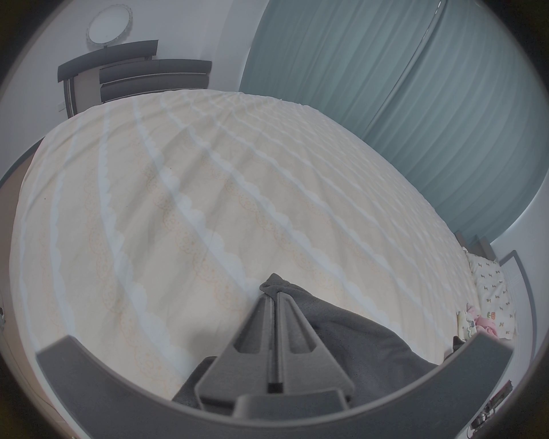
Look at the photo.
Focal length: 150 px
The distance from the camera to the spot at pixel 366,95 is 34.2 in.
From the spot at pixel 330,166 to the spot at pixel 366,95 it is 48.6 in.
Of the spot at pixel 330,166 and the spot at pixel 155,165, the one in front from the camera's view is the spot at pixel 155,165.
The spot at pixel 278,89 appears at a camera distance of 51.9 in.
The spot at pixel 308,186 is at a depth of 9.0 in.
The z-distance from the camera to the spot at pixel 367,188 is 12.8 in.
